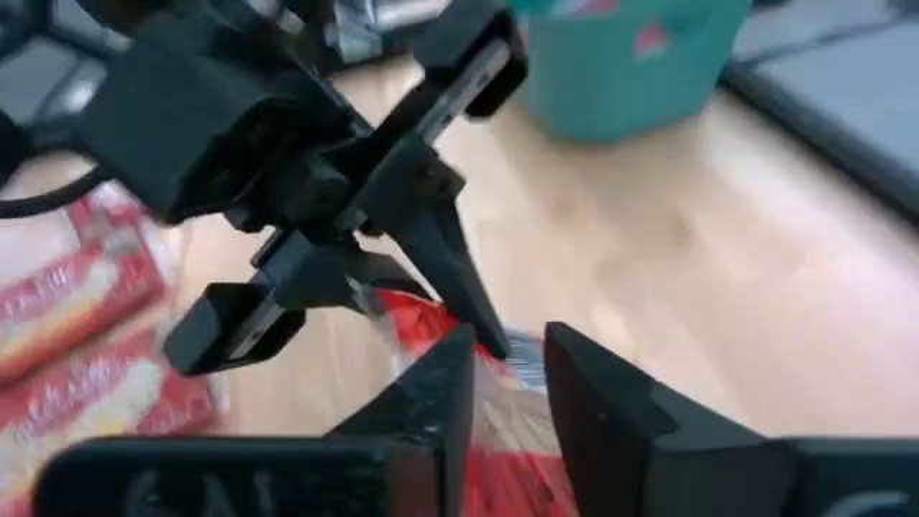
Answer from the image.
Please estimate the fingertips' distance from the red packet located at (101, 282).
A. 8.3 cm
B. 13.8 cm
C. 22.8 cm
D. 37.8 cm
D
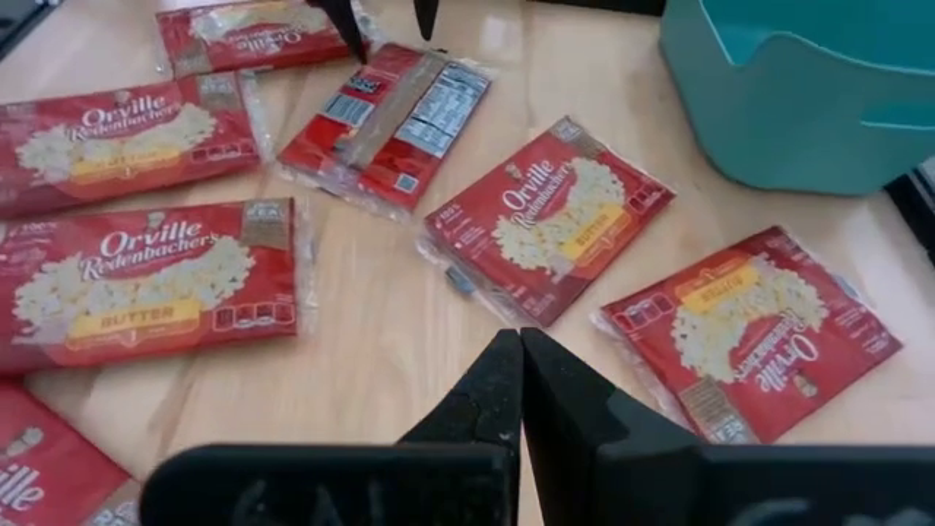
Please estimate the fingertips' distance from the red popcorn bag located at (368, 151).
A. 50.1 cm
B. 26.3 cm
B
